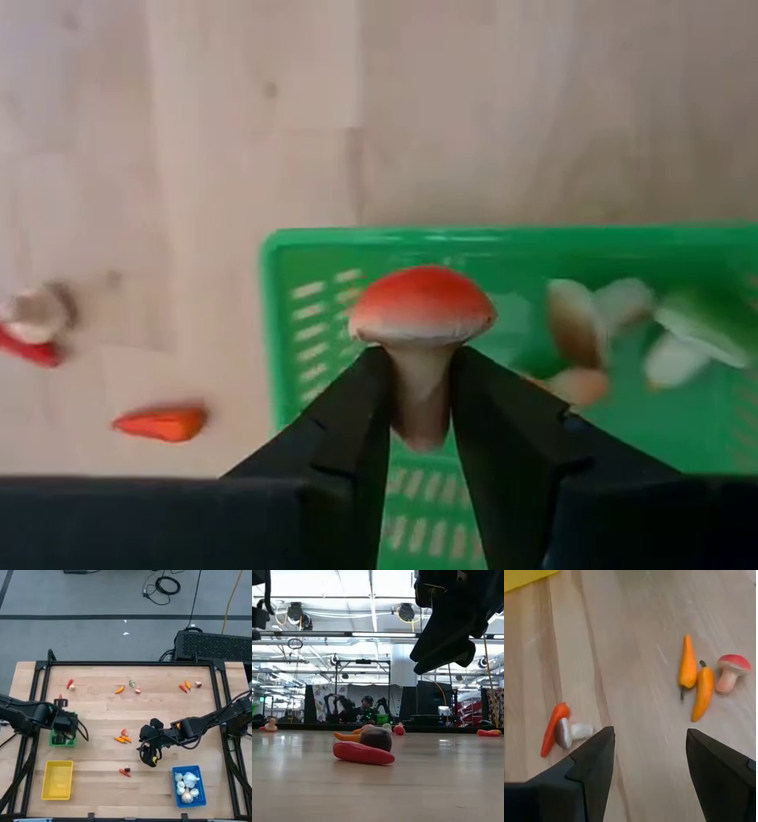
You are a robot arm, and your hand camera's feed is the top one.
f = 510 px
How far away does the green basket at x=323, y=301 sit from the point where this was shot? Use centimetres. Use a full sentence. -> In camera coordinates, the green basket at x=323, y=301 has a depth of 17.1 cm.
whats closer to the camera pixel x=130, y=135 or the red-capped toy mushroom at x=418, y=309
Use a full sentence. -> Looking at pixel x=130, y=135 and the red-capped toy mushroom at x=418, y=309, what sits nearer the lens is the red-capped toy mushroom at x=418, y=309.
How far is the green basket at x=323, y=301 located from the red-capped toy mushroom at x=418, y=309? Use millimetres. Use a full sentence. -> The estimated distance from the red-capped toy mushroom at x=418, y=309 to the green basket at x=323, y=301 is 84 mm.
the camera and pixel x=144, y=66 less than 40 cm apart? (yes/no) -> Yes.
